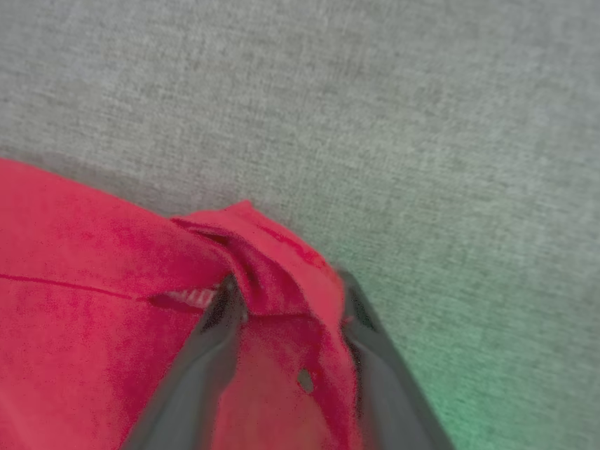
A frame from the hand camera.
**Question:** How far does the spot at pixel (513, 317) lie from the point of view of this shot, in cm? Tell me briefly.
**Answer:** Relative to the camera, the spot at pixel (513, 317) sits at a depth of 10 cm.

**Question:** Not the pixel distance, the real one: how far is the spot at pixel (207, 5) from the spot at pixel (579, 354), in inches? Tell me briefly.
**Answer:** The spot at pixel (207, 5) and the spot at pixel (579, 354) are 6 in apart.

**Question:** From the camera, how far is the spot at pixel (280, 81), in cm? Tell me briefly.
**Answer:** The spot at pixel (280, 81) sits 10 cm from the camera.

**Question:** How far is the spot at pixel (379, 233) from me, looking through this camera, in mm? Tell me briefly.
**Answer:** Relative to the camera, the spot at pixel (379, 233) sits at a depth of 96 mm.

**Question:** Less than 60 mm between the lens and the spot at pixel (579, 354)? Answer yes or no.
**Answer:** no

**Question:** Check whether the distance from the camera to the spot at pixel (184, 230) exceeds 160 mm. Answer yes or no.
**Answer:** no

